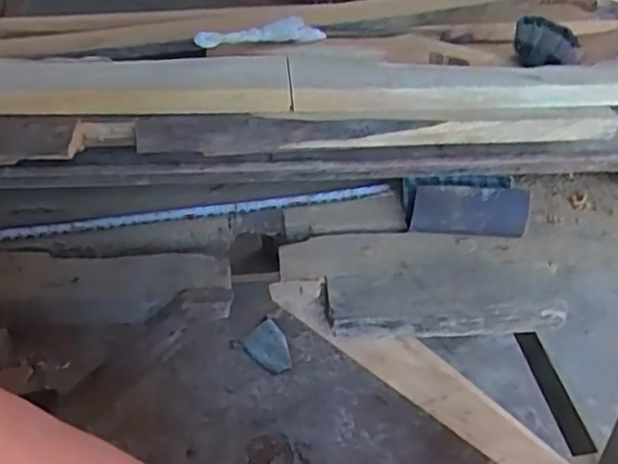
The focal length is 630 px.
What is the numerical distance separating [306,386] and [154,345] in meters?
0.771

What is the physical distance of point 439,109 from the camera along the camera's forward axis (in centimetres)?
52.1

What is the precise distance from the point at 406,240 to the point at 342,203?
82 millimetres

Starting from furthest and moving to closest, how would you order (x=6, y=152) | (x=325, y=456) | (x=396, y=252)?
1. (x=325, y=456)
2. (x=396, y=252)
3. (x=6, y=152)

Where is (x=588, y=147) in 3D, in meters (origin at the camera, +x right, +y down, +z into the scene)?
(0.251, -0.076, 0.561)

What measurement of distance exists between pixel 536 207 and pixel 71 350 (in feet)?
1.467

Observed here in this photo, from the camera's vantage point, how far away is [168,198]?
0.590m

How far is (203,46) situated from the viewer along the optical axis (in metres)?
0.535

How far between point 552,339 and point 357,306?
41.74 inches

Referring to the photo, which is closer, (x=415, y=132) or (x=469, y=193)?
(x=415, y=132)

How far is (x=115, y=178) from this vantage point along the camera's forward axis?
0.537 m

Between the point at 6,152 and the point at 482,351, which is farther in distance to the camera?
the point at 482,351

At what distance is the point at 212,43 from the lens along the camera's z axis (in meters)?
0.534

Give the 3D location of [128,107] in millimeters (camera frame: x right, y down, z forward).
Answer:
(-145, -101, 503)

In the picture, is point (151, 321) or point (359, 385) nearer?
point (151, 321)

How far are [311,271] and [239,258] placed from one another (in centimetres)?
111.8

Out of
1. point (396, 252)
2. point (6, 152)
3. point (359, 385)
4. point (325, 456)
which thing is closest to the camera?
point (6, 152)

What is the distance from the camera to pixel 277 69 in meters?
0.529

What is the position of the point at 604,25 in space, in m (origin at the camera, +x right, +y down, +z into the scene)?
(0.367, -0.256, 0.778)

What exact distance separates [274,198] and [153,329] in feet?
0.591

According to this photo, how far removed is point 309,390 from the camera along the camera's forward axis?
122.2 centimetres

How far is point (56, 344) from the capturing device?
0.518 m

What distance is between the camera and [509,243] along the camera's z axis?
56.0 centimetres
